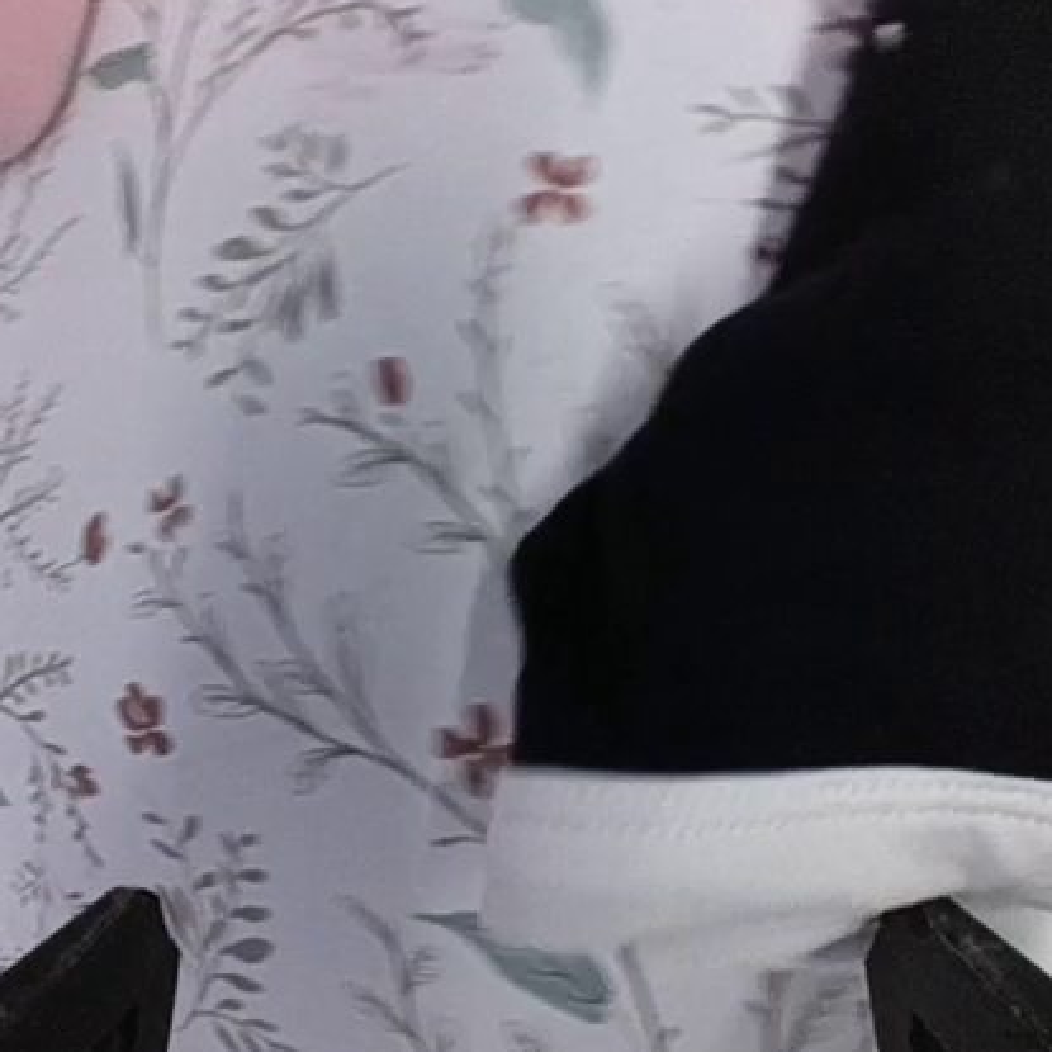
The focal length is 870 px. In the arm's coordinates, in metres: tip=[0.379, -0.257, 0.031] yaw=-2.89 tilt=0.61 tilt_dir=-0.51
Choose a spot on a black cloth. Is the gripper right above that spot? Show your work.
Black cloth: at (979, 503)
Going straight down, the gripper lands at: (608, 861)
Gap right in the image ~ 0.048 m
Gap up in the image ~ 0.053 m
Image right, in the arm's axes = (cos(yaw), sin(yaw)) = (cos(-2.89), sin(-2.89)) = (-0.969, -0.249)
Image up, in the arm's axes = (-sin(yaw), cos(yaw)) = (0.249, -0.969)
Move = gap right * image right + gap up * image up = 0.048 * (-0.969, -0.249) + 0.053 * (0.249, -0.969) = (-0.033, -0.063) m
Target = tip + move = (0.379, -0.257) + (-0.033, -0.063) = (0.346, -0.320) m
Length of the move = sqrt((-0.033)**2 + (-0.063)**2) = 0.071 m
Lined up (within 0.02 m)? 0.071 >= 0.02, so no
